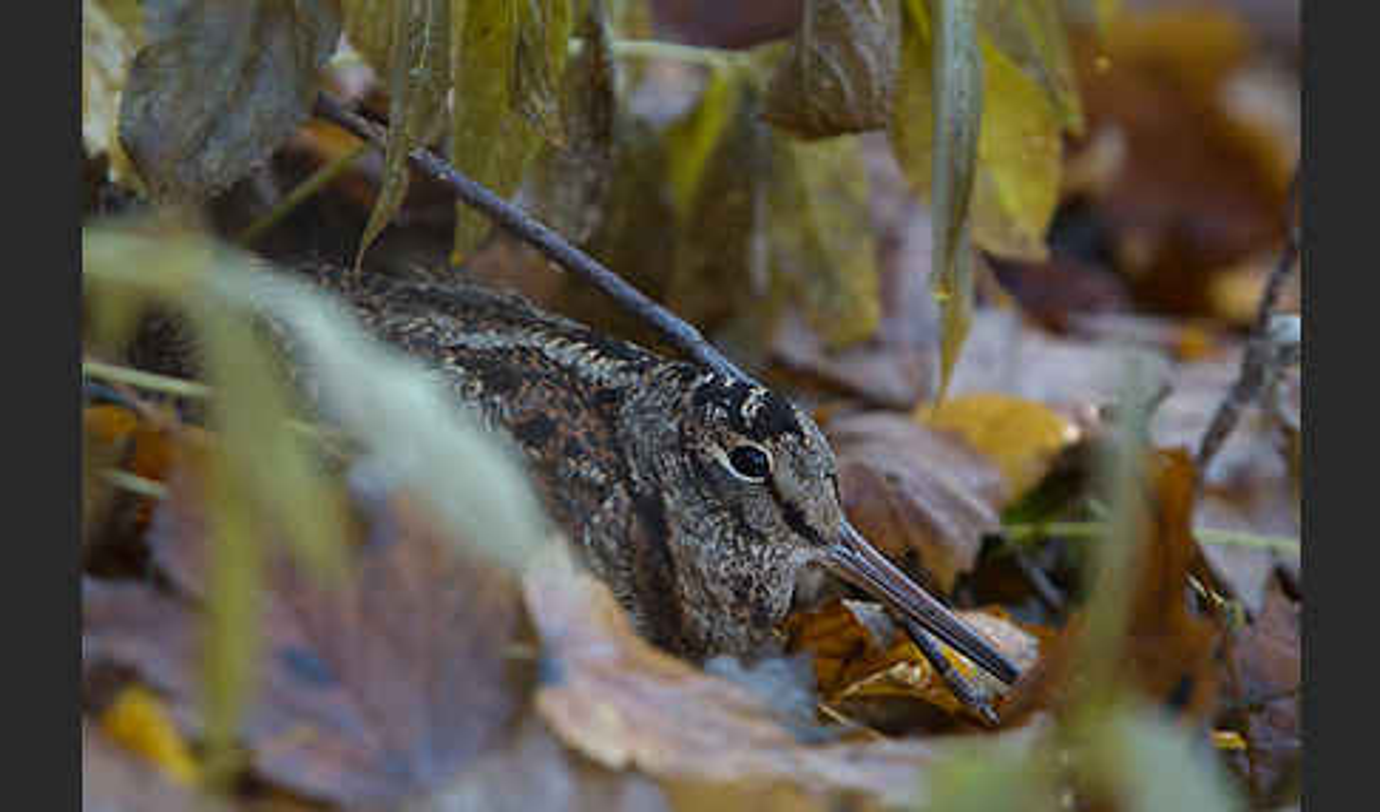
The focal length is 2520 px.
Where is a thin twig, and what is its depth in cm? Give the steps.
Location: (543, 242)
Opposite edges: (322, 95), (748, 379)
Size in pixels = √((748 − 322)² + (379 − 95)²) = 512 px
Physical size ≈ 15.5 cm
Distance = focal length × physical size ÷ size in pixels = 2520 × 15.5 ÷ 512 = 76.3 cm
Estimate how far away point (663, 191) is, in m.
0.98
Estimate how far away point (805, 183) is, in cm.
94.7
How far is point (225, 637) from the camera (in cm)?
55.2
